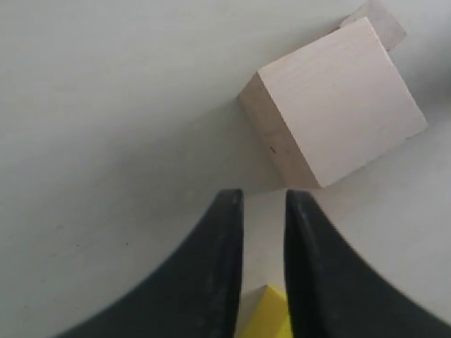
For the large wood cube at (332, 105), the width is 10.1 cm.
